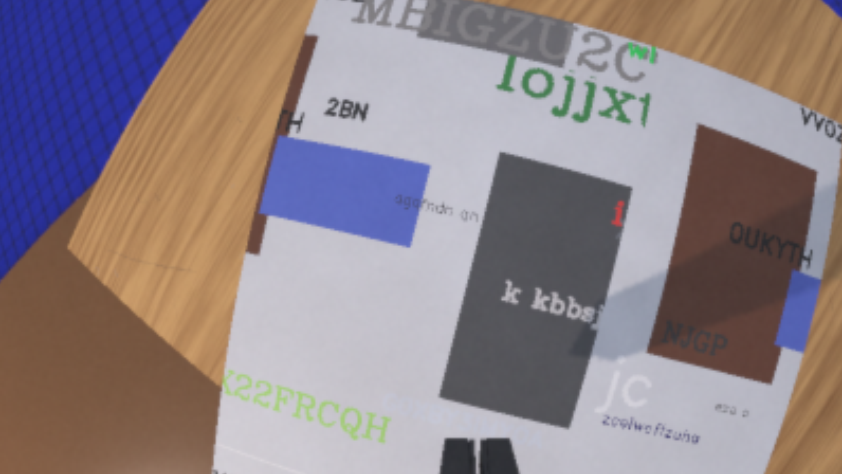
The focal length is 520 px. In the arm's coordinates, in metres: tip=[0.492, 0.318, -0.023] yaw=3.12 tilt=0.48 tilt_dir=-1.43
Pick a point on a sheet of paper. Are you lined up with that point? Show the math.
Sheet of paper: at (521, 307)
Going straight down, the gripper lands at: (478, 423)
Error right in the picture ≈ 0.013 m
Error up in the picture ≈ 0.040 m
Picture right, in the arm's axes = (cos(yaw), sin(yaw)) = (cos(3.12), sin(3.12)) = (-1.000, 0.022)
Picture up, in the arm's axes = (-sin(yaw), cos(yaw)) = (-0.022, -1.000)
Move = error right × picture right + error up × picture up = 0.013 × (-1.000, 0.022) + 0.040 × (-0.022, -1.000) = (-0.014, -0.040) m
New position = tip + move = (0.492, 0.318) + (-0.014, -0.040) = (0.478, 0.278) m
Distance to move = √((-0.014)² + (-0.040)²) = 0.042 m
Lined up (within 0.02 m)? 0.042 ≥ 0.02, so no
